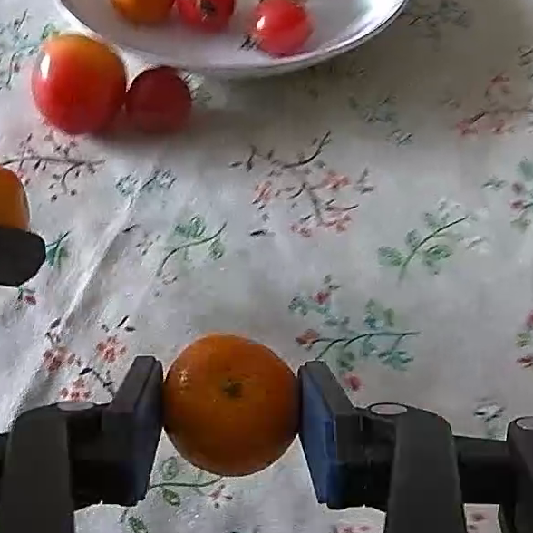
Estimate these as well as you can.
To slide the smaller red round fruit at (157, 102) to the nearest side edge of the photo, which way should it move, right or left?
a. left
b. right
a.
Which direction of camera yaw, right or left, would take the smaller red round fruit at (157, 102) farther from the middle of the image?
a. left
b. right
b.
